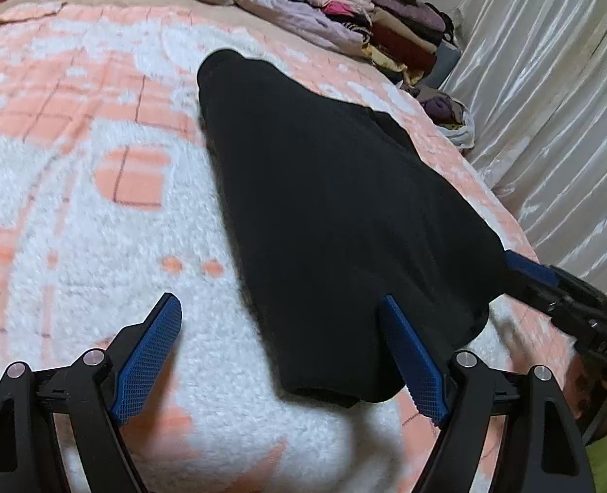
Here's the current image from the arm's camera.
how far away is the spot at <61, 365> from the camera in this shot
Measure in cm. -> approx. 8 centimeters
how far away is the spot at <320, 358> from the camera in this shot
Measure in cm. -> approx. 12 centimeters
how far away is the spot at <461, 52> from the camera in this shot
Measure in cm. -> approx. 145 centimeters
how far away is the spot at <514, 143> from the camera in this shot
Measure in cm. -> approx. 119 centimeters
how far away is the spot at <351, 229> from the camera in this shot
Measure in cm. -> approx. 13 centimeters
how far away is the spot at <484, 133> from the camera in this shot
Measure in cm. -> approx. 139 centimeters
